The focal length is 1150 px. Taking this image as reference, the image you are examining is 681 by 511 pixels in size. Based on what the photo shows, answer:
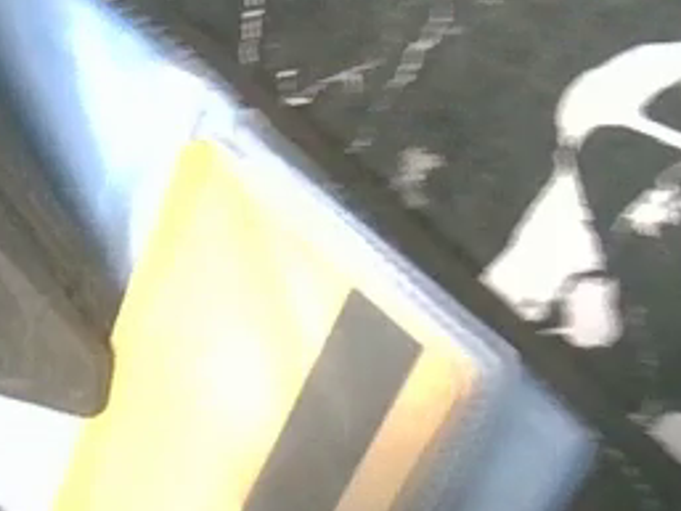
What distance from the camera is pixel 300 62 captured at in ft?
0.515

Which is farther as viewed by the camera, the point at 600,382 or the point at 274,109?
the point at 274,109

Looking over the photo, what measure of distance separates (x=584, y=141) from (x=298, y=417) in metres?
0.052

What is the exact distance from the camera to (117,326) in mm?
176

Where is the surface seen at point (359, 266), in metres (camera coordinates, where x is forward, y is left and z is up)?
(0.146, -0.002, -0.002)

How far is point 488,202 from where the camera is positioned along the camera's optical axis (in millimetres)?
140

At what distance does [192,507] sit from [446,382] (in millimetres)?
51

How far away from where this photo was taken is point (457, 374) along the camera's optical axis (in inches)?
5.47

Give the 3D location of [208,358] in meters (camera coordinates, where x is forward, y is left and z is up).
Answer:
(0.164, 0.019, -0.015)

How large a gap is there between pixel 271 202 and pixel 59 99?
4.7 centimetres

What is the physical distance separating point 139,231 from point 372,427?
1.96 inches

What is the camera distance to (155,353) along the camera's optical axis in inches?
6.73

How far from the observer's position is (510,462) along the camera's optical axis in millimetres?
136

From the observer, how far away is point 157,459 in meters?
0.173

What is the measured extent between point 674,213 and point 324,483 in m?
0.058

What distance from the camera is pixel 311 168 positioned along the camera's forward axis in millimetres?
154

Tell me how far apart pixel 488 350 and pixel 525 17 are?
0.038 meters

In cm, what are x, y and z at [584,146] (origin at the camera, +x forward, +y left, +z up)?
(13.1, -2.7, 1.2)

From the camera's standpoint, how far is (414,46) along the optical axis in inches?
5.68
